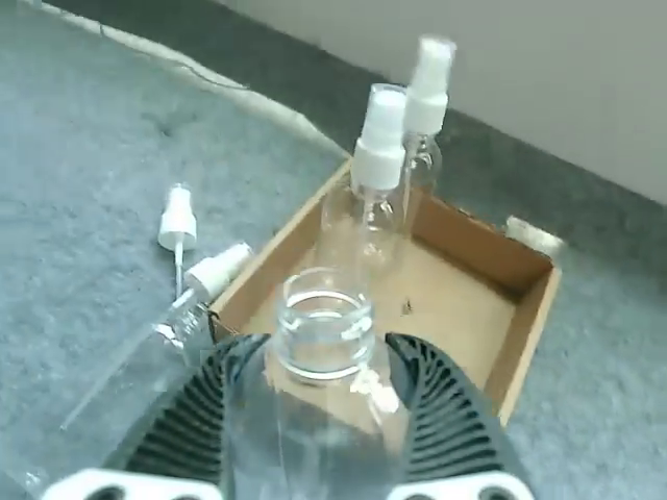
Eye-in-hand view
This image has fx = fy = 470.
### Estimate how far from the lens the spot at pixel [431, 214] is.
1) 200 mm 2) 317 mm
2

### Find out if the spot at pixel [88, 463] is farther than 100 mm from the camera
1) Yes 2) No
1

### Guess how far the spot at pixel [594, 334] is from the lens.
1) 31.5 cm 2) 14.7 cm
1

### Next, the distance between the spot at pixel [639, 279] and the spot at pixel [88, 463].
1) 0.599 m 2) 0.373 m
2

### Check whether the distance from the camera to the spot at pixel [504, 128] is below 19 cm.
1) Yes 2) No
2

